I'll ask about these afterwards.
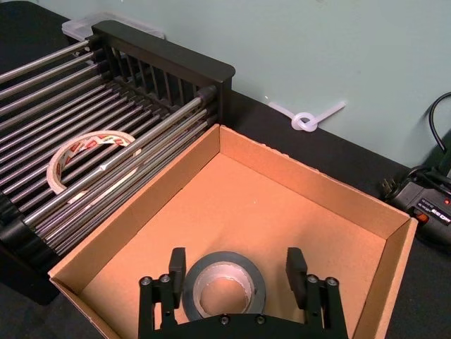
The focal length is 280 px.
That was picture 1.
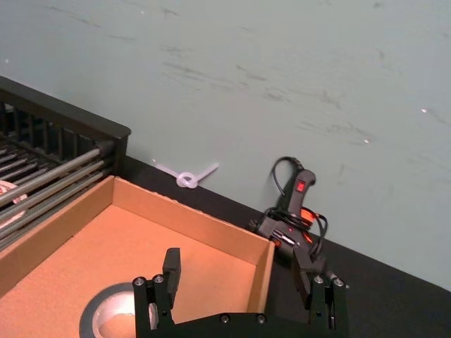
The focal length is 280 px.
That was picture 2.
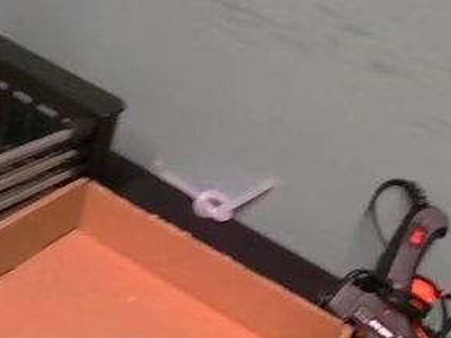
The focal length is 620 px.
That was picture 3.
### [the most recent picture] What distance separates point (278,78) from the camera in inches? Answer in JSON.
{"answer_in": 17}

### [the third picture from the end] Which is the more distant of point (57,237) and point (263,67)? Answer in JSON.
{"answer": "point (263,67)"}

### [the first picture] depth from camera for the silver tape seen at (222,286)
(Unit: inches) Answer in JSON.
{"answer_in": 9}

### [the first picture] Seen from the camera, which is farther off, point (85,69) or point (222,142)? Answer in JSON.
{"answer": "point (85,69)"}

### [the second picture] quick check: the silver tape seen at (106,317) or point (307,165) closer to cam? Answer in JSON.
{"answer": "silver tape seen at (106,317)"}

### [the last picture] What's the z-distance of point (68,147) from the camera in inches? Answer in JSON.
{"answer_in": 15}

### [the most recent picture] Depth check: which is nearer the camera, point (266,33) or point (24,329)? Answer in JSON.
{"answer": "point (24,329)"}

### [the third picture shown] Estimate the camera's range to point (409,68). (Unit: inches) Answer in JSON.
{"answer_in": 16}

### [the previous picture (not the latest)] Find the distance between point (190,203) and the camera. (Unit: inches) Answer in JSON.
{"answer_in": 15}

